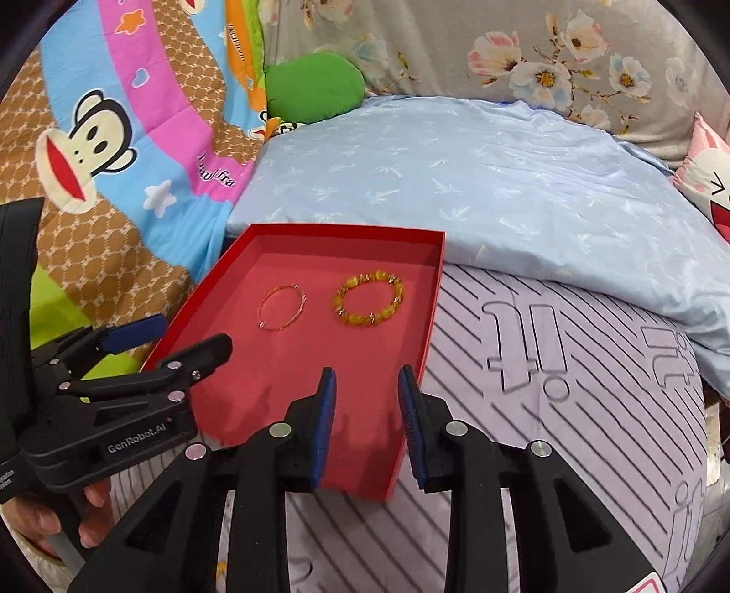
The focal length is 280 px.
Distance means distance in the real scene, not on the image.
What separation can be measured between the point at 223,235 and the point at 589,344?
1.575 feet

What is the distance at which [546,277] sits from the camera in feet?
0.843

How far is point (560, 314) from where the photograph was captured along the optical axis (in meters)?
0.237

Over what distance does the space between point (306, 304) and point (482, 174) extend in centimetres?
32.0

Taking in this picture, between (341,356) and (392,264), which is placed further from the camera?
(392,264)

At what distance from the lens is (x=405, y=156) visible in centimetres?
43.5

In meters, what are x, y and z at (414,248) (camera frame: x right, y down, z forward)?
(0.051, -0.062, 0.290)

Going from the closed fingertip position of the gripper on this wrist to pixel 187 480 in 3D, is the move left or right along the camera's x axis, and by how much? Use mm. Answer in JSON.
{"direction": "left", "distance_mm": 48}

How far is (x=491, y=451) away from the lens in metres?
0.066

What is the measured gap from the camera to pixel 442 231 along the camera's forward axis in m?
0.267

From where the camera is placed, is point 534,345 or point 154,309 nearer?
point 534,345

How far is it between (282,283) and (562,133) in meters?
0.825

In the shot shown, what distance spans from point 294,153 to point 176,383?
55.1cm

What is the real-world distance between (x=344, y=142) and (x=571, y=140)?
1.978 ft

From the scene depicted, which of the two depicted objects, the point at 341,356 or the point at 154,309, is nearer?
the point at 341,356

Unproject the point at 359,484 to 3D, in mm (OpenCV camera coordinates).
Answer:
(-5, 125, 172)

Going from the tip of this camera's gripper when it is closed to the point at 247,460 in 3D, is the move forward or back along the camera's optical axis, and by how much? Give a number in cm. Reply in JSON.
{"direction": "back", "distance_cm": 6.5}

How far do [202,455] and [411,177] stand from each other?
0.407 metres

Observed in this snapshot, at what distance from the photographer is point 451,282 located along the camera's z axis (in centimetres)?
28.7

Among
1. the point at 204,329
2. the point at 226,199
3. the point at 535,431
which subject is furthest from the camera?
the point at 226,199

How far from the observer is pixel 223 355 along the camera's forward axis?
14.5cm

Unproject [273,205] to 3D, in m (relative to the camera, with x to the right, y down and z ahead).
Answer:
(-0.128, -0.142, 0.363)

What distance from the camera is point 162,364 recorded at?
10.5 cm

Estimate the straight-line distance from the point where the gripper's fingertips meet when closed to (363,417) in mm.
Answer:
90

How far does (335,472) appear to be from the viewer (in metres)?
0.179

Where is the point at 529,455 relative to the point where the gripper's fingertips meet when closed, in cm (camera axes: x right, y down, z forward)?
(4.6, 0.6, -6.6)

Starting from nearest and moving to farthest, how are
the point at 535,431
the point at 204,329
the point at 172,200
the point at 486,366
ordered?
the point at 535,431 < the point at 486,366 < the point at 204,329 < the point at 172,200
